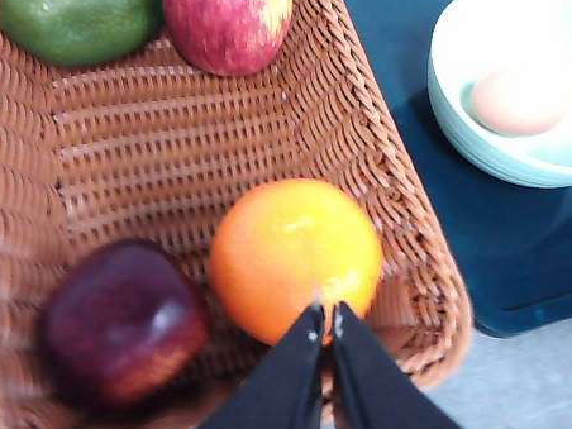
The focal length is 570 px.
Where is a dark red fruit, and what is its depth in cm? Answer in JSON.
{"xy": [120, 320], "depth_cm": 21.6}
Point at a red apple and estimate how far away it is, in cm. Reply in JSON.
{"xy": [228, 0], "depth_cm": 29.3}
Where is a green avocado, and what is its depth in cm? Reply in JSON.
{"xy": [79, 5], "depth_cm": 29.3}
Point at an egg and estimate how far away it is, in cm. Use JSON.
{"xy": [519, 101], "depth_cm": 37.2}
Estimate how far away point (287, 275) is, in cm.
23.5
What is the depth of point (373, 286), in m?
0.252
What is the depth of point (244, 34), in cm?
30.6
